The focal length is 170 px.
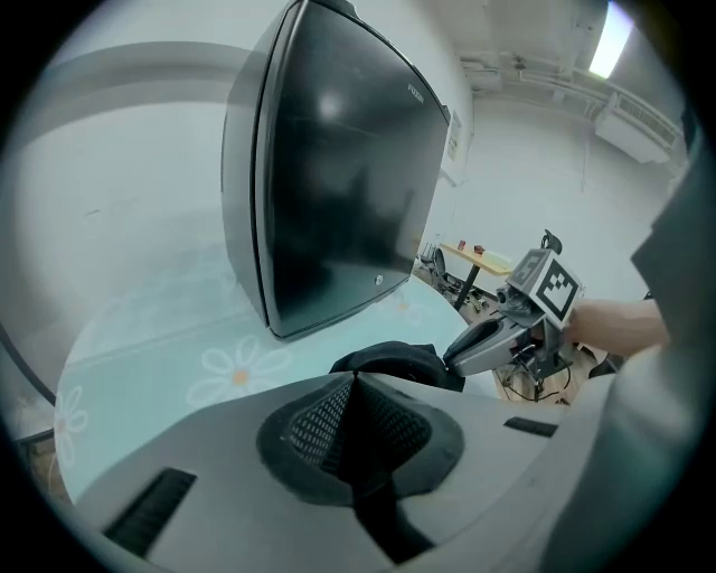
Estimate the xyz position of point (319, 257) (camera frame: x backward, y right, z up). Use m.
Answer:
(-0.212, -0.048, 0.037)

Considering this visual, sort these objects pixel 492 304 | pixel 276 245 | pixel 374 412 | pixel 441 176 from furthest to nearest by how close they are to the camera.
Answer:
pixel 492 304 → pixel 441 176 → pixel 276 245 → pixel 374 412

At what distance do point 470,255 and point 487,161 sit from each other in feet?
6.102

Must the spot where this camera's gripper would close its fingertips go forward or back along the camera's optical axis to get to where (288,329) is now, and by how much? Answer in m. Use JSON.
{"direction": "forward", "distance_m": 0.123}

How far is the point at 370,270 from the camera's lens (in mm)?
310

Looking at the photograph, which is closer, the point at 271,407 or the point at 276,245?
the point at 271,407

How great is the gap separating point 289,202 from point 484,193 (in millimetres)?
2874

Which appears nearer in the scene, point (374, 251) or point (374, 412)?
point (374, 412)

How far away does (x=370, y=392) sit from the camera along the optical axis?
0.086 meters

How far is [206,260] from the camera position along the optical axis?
0.437 m

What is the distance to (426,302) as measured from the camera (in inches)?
17.17

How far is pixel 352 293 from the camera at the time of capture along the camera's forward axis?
30.2 centimetres

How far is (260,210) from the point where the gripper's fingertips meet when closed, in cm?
16.9

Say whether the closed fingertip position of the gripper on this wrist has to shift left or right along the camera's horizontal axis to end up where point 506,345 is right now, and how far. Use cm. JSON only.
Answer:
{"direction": "right", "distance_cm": 16.0}

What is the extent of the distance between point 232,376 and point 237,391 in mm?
26

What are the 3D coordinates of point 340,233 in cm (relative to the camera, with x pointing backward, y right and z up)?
(-21.6, -2.1, 7.1)

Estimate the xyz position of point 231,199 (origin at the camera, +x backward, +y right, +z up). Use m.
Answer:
(-0.229, -0.214, 0.148)

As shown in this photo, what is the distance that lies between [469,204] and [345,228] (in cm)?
279.1

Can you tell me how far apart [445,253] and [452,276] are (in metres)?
0.396

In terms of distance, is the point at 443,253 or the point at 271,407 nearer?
the point at 271,407

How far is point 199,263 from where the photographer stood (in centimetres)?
41.4

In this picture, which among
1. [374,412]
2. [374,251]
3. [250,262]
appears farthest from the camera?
[374,251]

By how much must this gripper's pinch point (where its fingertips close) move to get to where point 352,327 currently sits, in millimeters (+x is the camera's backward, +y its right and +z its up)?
(-213, -15, -26)

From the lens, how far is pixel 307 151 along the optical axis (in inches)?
5.29

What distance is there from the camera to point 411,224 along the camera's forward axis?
1.145 ft

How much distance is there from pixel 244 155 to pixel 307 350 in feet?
0.930

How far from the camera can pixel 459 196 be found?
7.120 feet
